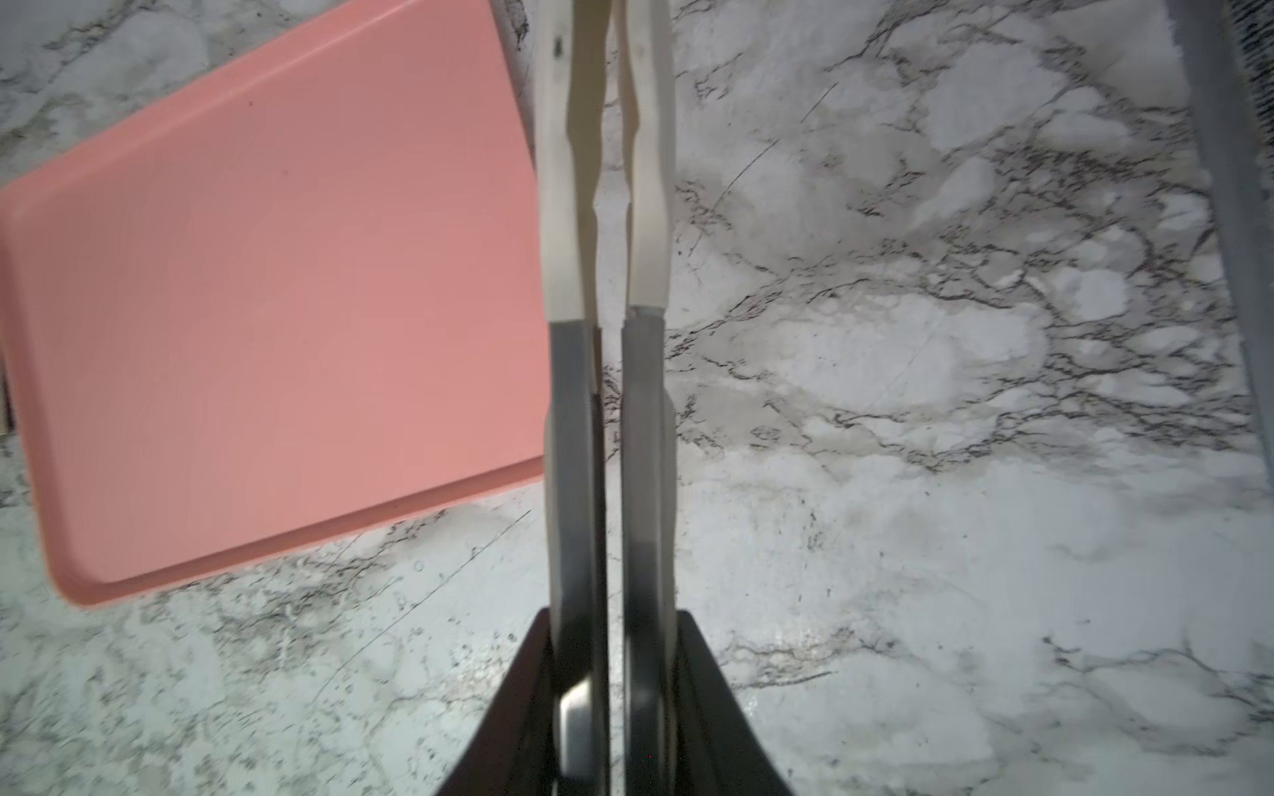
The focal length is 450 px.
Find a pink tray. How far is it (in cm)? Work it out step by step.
Position in the image: (276, 333)
Edges: (213, 72), (334, 535)
Apparent span = √((334 − 213)² + (535 − 72)²) = 479 px
True span ≈ 27.1 cm
Depth = focal length × true span / apparent span = 450 × 27.1 / 479 = 25.5 cm
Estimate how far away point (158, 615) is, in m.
0.289
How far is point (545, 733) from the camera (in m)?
0.072
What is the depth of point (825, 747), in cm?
21.7
